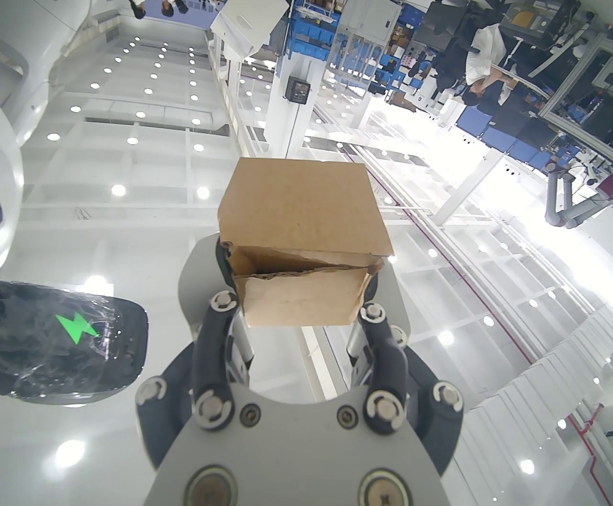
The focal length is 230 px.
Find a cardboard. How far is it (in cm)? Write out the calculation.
Position in the image: (303, 232)
Edges: (221, 241), (390, 241)
Apparent span = 390 - 221 = 169 px
Real span: about 7.4 cm
Distance from the camera = focal length * real span / apparent span = 230 * 7.4 / 169 = 10.1 cm
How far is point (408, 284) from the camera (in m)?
6.964
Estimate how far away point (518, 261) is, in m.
8.067
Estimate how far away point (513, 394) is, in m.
5.532
